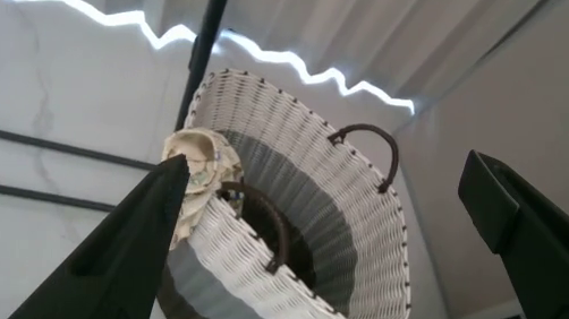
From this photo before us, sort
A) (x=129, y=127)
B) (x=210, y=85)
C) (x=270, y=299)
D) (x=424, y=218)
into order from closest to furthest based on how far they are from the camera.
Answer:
(x=270, y=299), (x=210, y=85), (x=129, y=127), (x=424, y=218)

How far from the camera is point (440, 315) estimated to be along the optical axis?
3.772 ft

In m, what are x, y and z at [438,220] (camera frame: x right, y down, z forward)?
(0.545, 0.214, 1.267)

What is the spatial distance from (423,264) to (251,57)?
99.9cm

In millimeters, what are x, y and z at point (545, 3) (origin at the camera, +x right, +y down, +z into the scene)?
(836, -499, 1138)

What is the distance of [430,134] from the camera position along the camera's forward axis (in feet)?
4.617

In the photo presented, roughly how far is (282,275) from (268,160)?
1.229ft

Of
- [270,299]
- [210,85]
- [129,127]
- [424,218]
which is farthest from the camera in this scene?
[424,218]

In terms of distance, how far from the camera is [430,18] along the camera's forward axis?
4.005 feet

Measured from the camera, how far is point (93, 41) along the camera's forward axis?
3.815 feet

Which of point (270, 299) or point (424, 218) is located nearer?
point (270, 299)

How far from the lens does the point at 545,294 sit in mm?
127

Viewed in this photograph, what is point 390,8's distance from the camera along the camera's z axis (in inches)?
47.22

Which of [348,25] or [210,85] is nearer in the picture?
[210,85]

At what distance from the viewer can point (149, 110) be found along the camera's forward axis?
1116 millimetres

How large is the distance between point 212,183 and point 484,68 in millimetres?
1195

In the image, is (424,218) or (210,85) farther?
(424,218)

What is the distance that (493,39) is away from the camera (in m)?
1.241

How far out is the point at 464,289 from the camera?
1.126m

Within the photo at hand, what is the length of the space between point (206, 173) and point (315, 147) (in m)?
0.317

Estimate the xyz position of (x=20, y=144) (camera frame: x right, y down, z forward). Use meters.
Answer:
(-0.638, -0.037, 0.898)

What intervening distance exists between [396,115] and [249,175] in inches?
36.58

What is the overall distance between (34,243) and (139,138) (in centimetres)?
37.7
